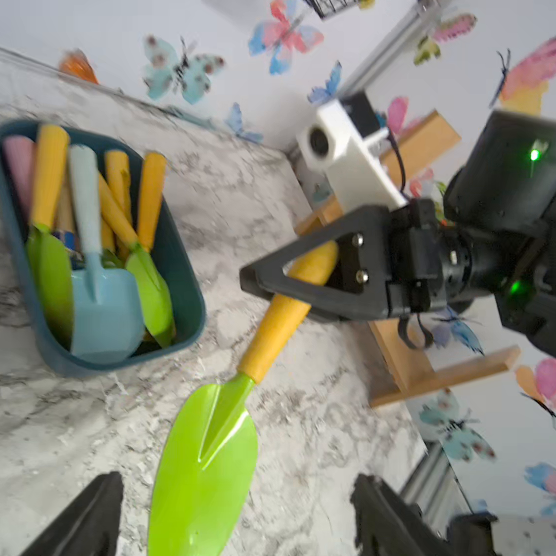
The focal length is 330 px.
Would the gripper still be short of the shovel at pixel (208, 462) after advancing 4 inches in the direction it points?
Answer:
no
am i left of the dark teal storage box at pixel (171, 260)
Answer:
no
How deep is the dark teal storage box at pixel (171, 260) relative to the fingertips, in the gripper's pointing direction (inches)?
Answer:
12.1
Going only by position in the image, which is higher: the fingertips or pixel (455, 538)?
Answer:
the fingertips
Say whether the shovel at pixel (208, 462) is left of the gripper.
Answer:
yes
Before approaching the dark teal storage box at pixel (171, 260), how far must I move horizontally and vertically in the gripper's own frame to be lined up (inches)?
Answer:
left: 3.0, down: 1.9
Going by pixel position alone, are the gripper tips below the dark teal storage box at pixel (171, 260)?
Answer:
yes
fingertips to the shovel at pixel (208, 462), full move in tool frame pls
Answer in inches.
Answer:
left: 0.6, down: 2.4, forward: 2.3
